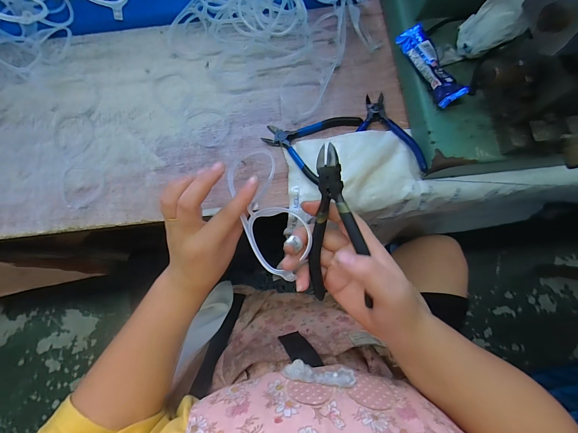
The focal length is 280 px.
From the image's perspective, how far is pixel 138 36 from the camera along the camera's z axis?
411mm

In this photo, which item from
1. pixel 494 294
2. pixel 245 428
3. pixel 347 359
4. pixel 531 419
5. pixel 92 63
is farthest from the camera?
pixel 494 294

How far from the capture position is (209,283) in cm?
28.3

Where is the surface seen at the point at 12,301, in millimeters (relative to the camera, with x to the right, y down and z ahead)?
(-1035, 320, 1051)

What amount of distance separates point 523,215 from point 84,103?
0.921m

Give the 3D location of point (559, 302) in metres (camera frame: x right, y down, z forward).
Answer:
(1.002, 0.318, 1.039)

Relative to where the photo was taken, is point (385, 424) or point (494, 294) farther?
point (494, 294)

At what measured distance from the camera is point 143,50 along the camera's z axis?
402mm

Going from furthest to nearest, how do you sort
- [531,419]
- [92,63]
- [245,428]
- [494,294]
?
[494,294], [92,63], [531,419], [245,428]

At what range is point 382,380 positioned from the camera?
10.59 inches

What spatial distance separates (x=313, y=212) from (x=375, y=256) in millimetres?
59

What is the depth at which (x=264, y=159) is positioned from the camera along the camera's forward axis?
14.18 inches

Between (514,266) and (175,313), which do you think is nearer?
(175,313)

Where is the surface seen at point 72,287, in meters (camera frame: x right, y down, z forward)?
(-0.866, 0.285, 1.121)

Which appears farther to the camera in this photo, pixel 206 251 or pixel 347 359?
pixel 347 359

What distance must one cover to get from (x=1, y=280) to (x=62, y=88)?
1.688 feet

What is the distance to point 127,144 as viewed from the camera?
1.207 ft

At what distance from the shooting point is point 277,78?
1.274 feet

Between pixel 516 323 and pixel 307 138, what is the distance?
1.149 m

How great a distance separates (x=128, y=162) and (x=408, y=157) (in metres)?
0.357

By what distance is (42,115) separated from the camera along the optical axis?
1.241ft

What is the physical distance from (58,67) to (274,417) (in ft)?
1.622

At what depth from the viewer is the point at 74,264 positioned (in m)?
0.637
